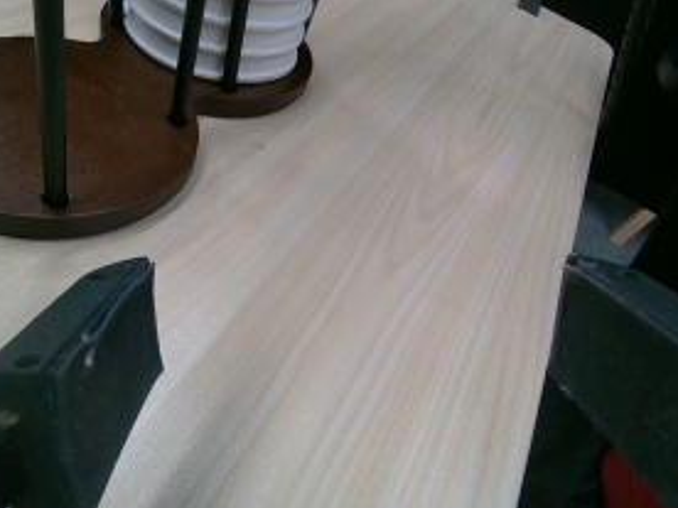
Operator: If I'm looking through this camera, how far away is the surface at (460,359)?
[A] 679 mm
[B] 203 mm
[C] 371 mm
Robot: [B]
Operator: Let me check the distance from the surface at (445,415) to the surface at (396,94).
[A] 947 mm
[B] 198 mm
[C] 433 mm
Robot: [B]
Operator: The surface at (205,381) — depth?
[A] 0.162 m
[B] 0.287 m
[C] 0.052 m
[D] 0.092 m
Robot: [A]
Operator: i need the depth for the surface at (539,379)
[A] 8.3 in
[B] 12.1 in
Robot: [A]
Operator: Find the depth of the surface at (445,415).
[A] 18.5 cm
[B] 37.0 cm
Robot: [A]
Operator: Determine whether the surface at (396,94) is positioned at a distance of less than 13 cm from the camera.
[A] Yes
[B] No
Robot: [B]
